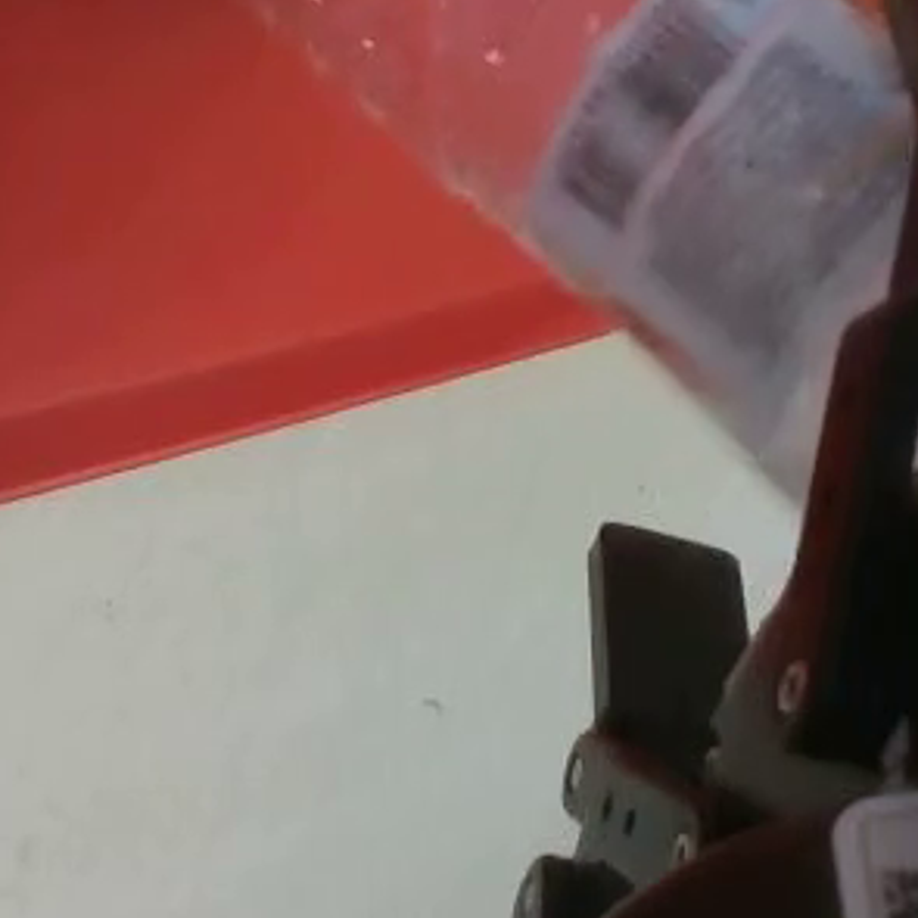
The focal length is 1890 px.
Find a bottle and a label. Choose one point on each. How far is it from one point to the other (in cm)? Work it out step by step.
Bottle: pixel (611, 26), depth ≈ 22.9 cm
Label: pixel (723, 175), depth ≈ 21.8 cm
Offset across the image ≈ 2.4 cm
Depth offset = 22.9 − 21.8 = 1.1 cm
Total distance = √(offset across the image² + depth offset²) = √(2.4² + 1.1²) = 2.6 cm
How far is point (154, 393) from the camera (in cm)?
38.3
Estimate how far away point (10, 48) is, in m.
0.306
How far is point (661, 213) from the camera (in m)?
0.223
